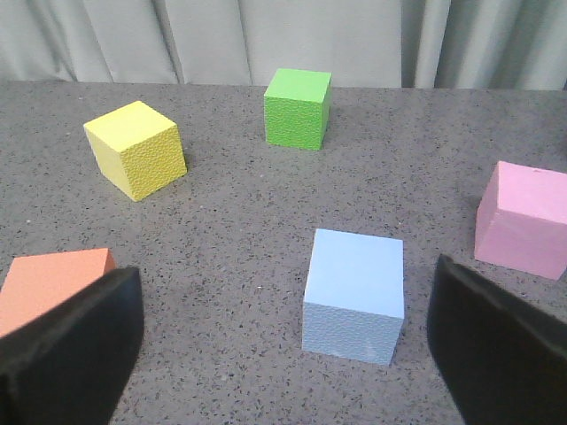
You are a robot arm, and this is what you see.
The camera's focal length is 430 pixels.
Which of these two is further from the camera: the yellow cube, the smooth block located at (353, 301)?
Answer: yellow cube
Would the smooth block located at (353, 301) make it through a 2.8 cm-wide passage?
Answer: No.
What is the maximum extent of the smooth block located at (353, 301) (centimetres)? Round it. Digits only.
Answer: 8
